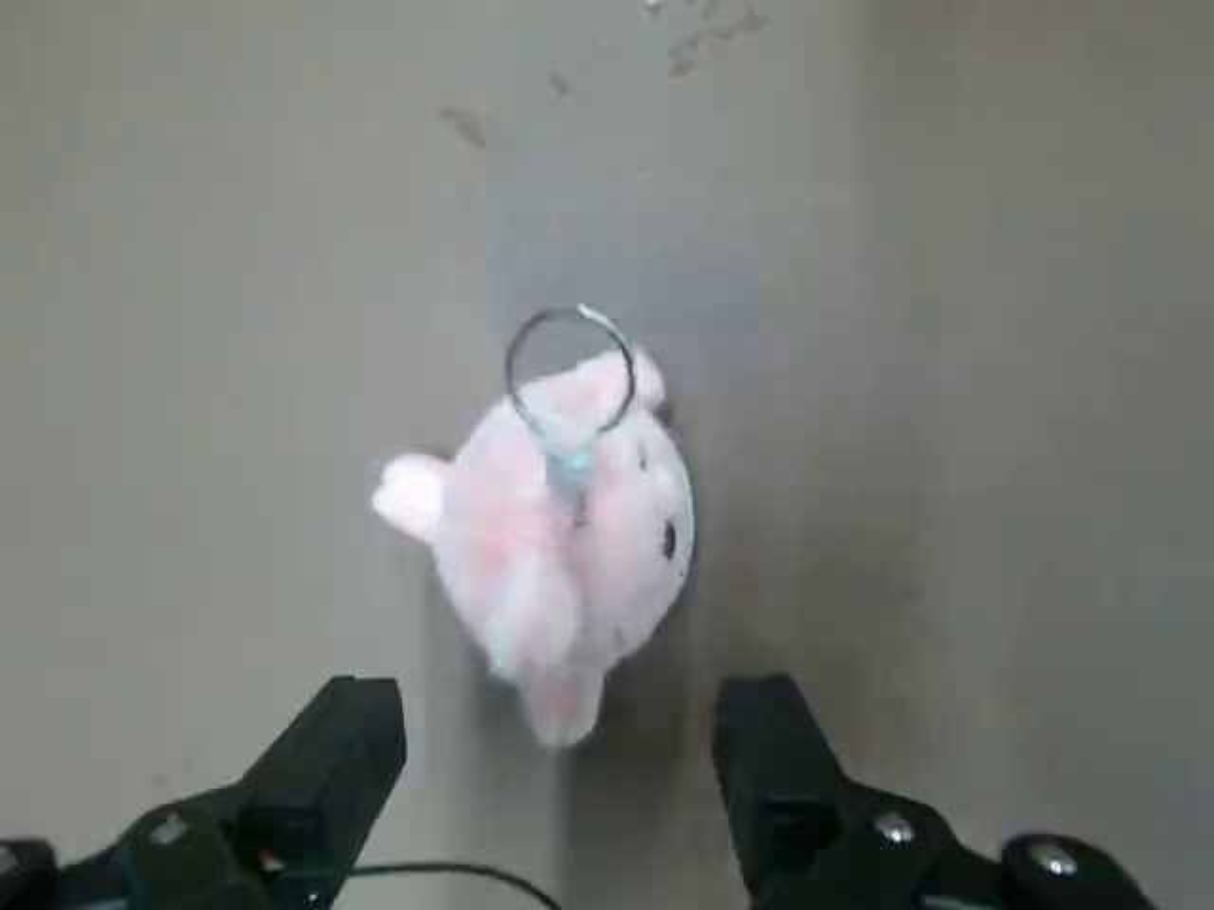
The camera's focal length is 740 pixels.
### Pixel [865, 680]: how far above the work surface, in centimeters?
It's 0.0 cm up.

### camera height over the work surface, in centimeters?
The camera is at 24.8 cm.

